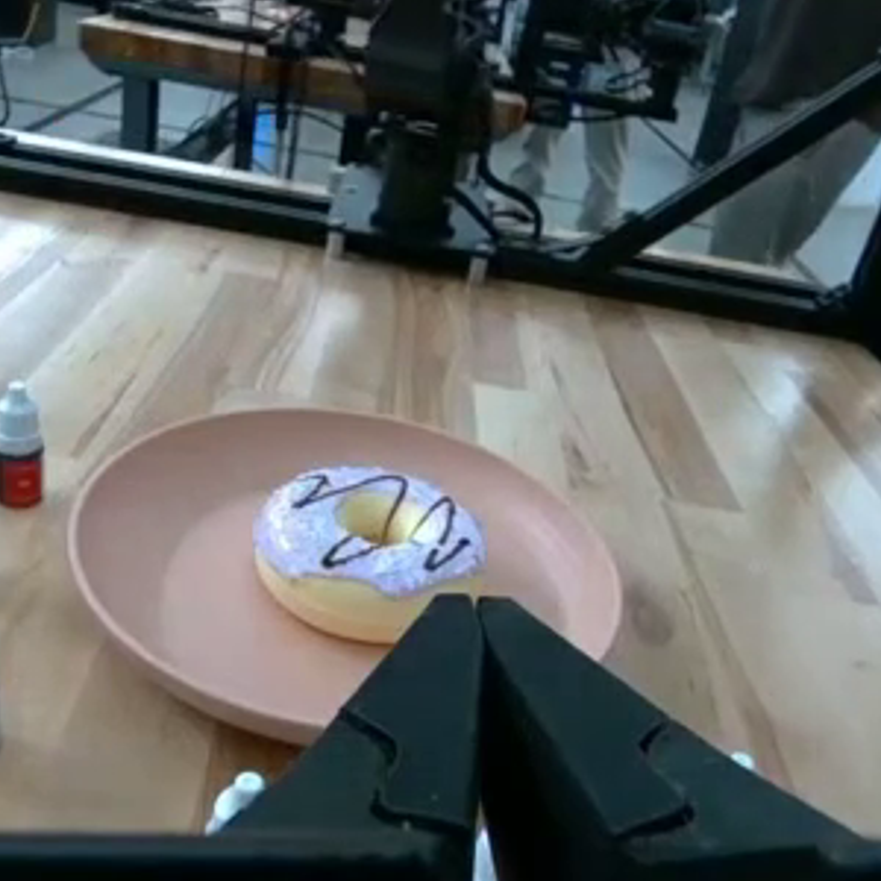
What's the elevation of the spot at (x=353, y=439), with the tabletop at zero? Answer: 0.8 in
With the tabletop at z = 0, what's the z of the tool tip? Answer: 5.8 in
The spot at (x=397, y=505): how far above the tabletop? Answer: 1.3 in
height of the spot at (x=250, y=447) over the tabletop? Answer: 0.7 in
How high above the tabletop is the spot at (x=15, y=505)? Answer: 0.0 in
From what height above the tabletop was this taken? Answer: 8.5 in
